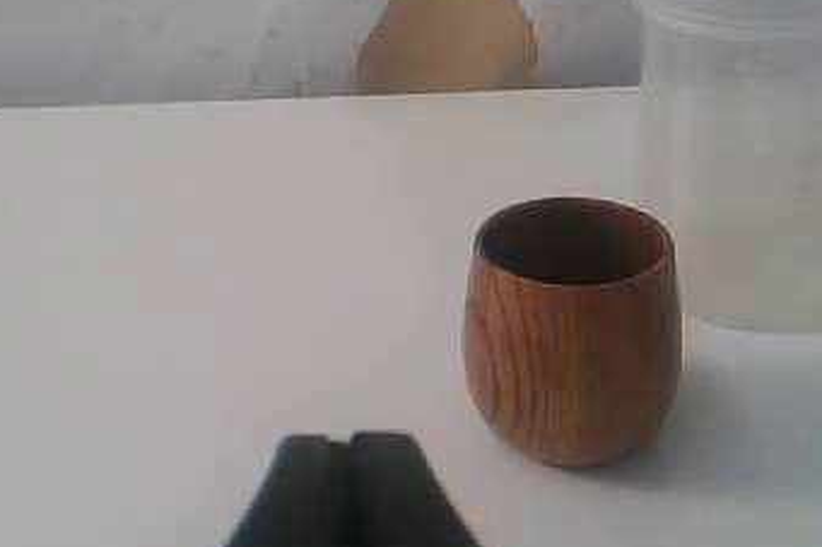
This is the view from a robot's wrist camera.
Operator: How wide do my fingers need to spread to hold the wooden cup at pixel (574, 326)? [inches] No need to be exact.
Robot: 3in.
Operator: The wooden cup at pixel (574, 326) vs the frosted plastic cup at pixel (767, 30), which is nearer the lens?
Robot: The wooden cup.
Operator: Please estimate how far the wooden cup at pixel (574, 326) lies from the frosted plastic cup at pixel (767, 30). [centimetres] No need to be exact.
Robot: 15cm.
